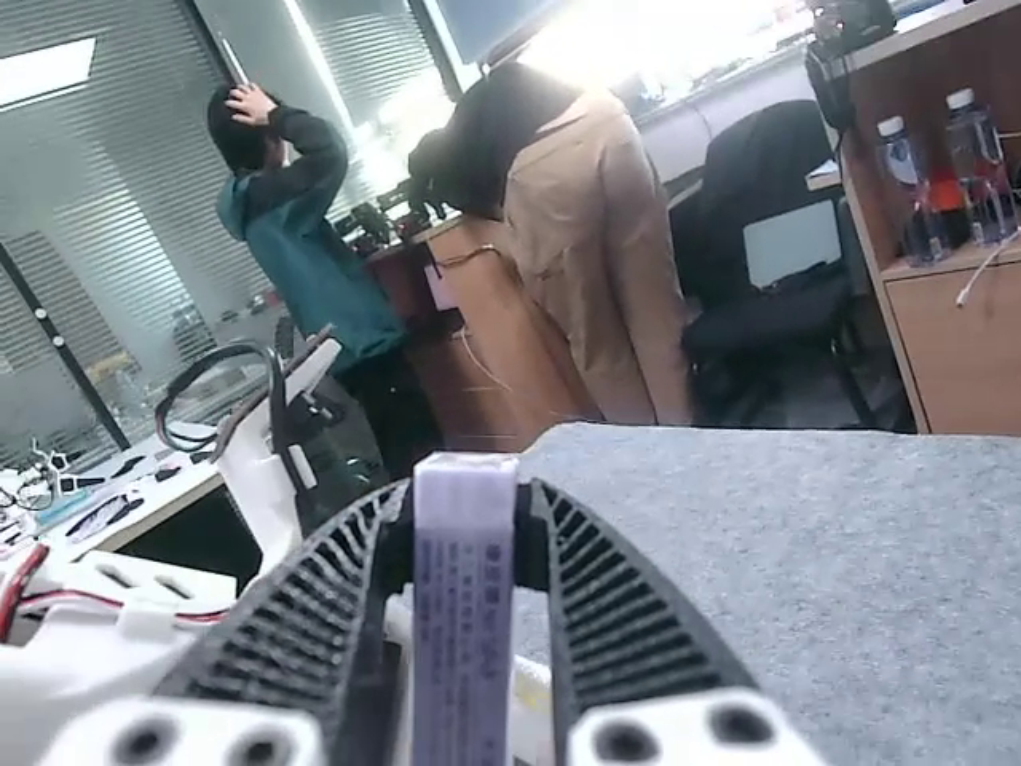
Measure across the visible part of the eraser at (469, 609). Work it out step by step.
True size ~ 1.7 cm
Edge pixels: (413, 609), (512, 610)
Size in pixels = sqrt((512 - 413)**2 + (610 - 609)**2) = 99 px
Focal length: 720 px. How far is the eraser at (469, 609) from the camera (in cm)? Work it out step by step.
Depth = focal length * true size / size in pixels = 720 * 1.7 / 99 = 12.4 cm
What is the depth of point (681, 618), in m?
0.093
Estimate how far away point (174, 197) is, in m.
2.530
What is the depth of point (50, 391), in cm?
225.3
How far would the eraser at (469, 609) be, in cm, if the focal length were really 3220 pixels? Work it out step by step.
Depth = focal length * true size / size in pixels = 3220 * 1.7 / 99 = 55.3 cm
